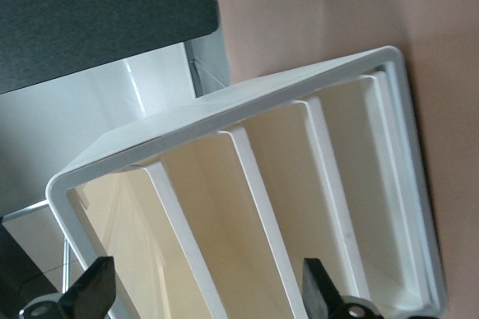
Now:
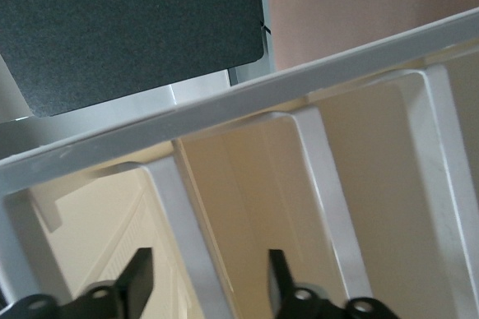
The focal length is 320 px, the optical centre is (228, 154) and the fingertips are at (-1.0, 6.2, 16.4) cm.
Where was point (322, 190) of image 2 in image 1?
[251, 182]
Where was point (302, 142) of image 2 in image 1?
[236, 149]
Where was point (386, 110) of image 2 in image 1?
[291, 119]
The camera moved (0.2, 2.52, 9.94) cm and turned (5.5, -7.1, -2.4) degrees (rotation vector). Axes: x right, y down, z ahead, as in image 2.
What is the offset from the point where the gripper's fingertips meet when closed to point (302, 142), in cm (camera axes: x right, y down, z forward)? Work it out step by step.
Match in image 1: (236, 149)
Lens distortion: small
Corrected for the turn = (236, 149) rotated by (-5.5, 7.1, 2.4) degrees = (276, 181)
Shift in y = 181 − 142 = 39 px
Pixels from centre = 181 − 154 = 27 px
Depth = (focal length × move down − pixels from centre × move ahead) / shift = (320 × 2.52 − 27 × 9.94) / 39 = (806.4 − 268.38) / 39 = 538.02 / 39 = 13.8 cm
Right of the camera = (x − centre x) × depth / focal length = (302 − 228) × 13.8 / 320 = 3.2 cm
Down from the camera = (y − centre y) × depth / focal length = (142 − 154) × 13.8 / 320 = -0.5 cm
From the fingertips = (right, down, depth) − fingertips = (3.2, -0.5, 13.8) − (-1.0, 6.2, 16.4) = (4.2, -6.7, -2.6) cm
Would closing now pinch that exact spot? no
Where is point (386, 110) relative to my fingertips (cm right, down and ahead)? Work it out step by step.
Match in image 1: (291, 119)
Lens distortion: small
Corrected for the turn = (291, 119) rotated by (-5.5, 7.1, 2.4) degrees = (334, 153)
Shift in x = 334 − 386 = -52 px
Pixels from centre = 334 − 228 = 106 px
Depth = (focal length × move right − pixels from centre × move ahead) / shift = (320 × 0.2 − 106 × 9.94) / (-52) = (64 − 1053.64) / (-52) = -989.64 / (-52) = 19.0 cm
Right of the camera = (x − centre x) × depth / focal length = (386 − 228) × 19.0 / 320 = 9.4 cm
Down from the camera = (y − centre y) × depth / focal length = (110 − 154) × 19.0 / 320 = -2.6 cm
From the fingertips = (right, down, depth) − fingertips = (9.4, -2.6, 19.0) − (-1.0, 6.2, 16.4) = (10.4, -8.8, 2.6) cm
Would closing now pinch that exact spot? no
